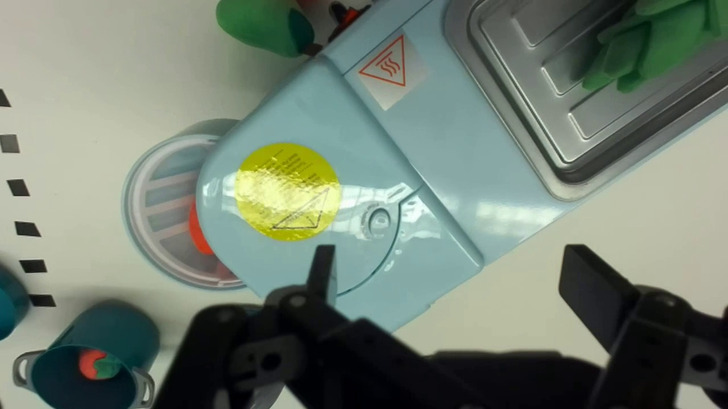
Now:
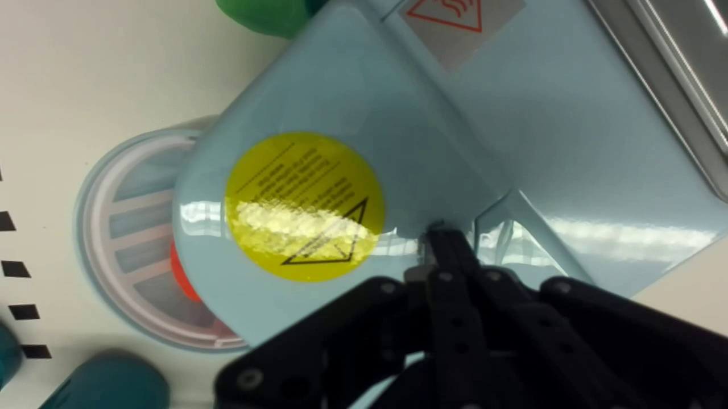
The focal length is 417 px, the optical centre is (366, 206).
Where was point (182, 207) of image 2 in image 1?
[204, 186]
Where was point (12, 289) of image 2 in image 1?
[22, 246]
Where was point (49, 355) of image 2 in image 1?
[54, 304]
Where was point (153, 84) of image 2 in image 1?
[158, 79]
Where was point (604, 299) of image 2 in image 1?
on the gripper
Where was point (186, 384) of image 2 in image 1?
[173, 330]
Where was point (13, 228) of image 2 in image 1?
[27, 194]
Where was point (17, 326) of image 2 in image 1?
[26, 278]
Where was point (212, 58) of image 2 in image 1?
[210, 61]
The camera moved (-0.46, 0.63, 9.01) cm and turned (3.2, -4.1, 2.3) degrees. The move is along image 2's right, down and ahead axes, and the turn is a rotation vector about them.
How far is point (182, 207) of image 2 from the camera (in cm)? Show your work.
Same point in image 1: (204, 186)
Lens distortion: small
With the camera's turn undone = (204, 186) rotated by (-3.2, 4.1, -2.3) degrees = (237, 215)
Disparity in x = 237 - 182 = 55 px
Pixels from centre = 237 - 366 = -129 px
Depth = (focal length * move right - pixels from centre * move ahead) / disparity = (417 * (-0.46) - (-129) * 9.01) / 55 = (-191.82 - (-1162.29)) / 55 = 970.47 / 55 = 17.6 cm
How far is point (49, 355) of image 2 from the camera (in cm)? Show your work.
Same point in image 1: (54, 304)
Lens distortion: small
With the camera's turn undone = (54, 304) rotated by (-3.2, 4.1, -2.3) degrees = (98, 335)
Disparity in x = 98 - 49 = 49 px
Pixels from centre = 98 - 366 = -268 px
Depth = (focal length * move right - pixels from centre * move ahead) / disparity = (417 * (-0.46) - (-268) * 9.01) / 49 = (-191.82 - (-2414.68)) / 49 = 2222.86 / 49 = 45.4 cm
